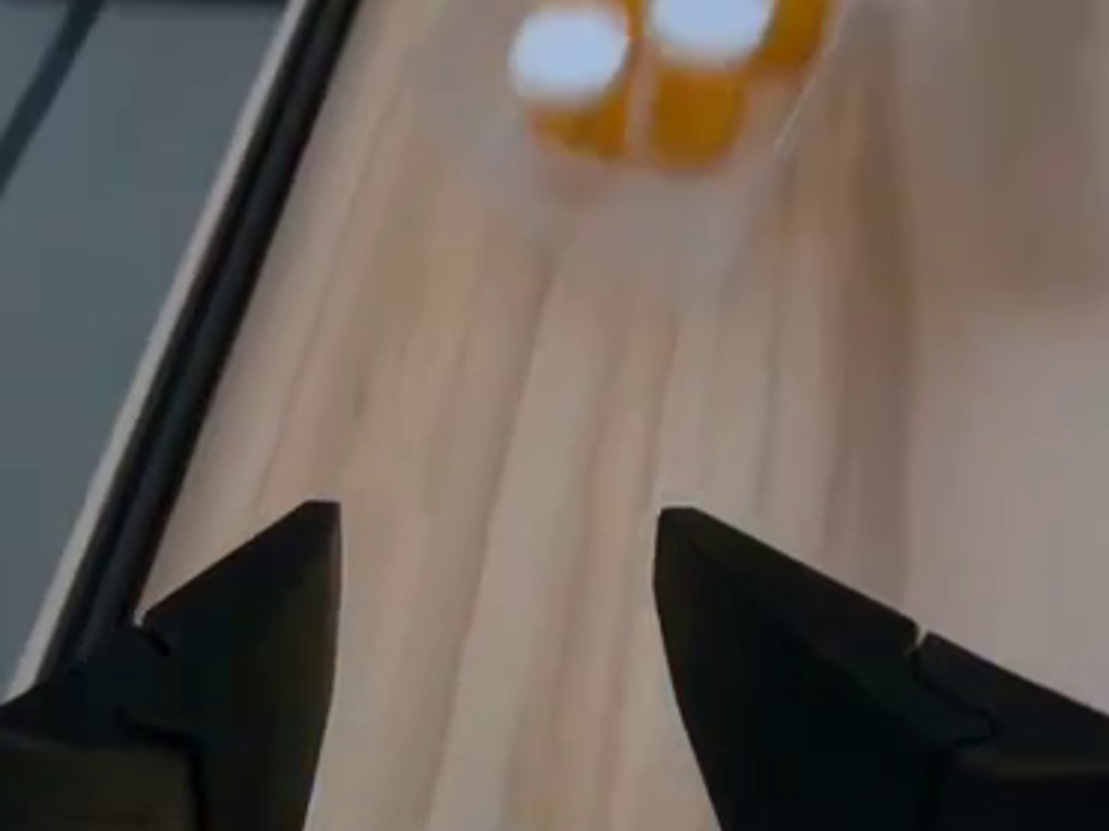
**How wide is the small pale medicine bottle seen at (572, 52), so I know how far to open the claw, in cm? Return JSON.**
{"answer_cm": 4.5}

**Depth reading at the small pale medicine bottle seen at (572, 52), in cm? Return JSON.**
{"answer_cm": 36.9}

